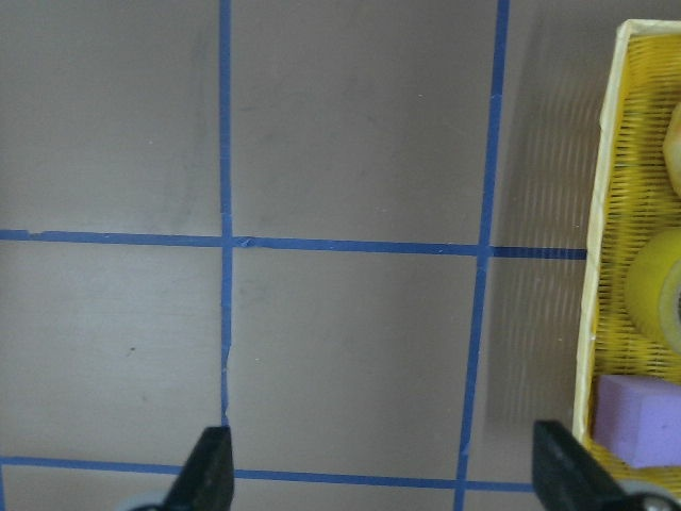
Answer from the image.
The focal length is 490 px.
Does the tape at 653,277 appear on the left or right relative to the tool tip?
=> right
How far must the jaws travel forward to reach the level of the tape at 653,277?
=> about 0.254 m
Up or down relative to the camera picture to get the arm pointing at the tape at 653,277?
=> up
